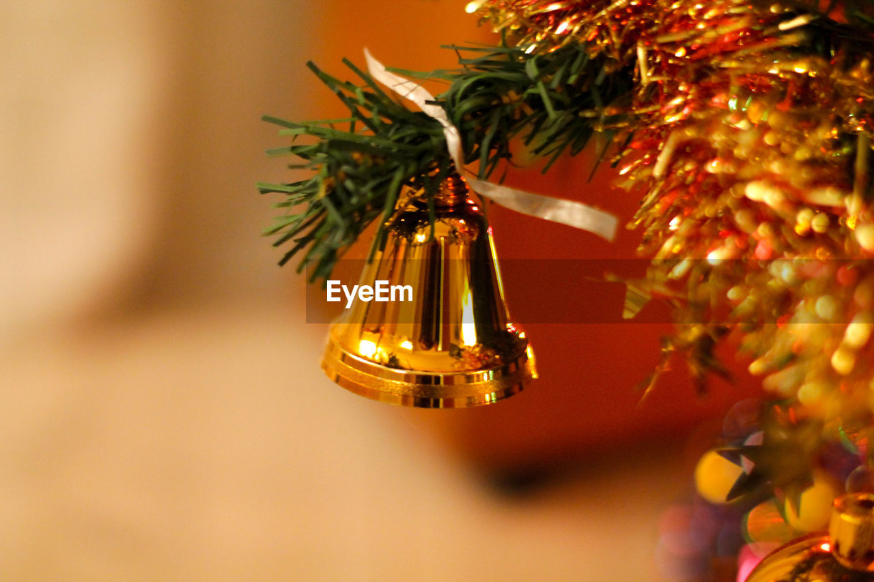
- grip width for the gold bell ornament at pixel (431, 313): 3.7 cm
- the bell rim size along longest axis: 4.3 cm
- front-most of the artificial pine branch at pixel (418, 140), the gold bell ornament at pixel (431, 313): The artificial pine branch
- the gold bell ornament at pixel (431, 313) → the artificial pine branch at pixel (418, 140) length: 4.1 cm
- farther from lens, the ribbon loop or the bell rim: The bell rim
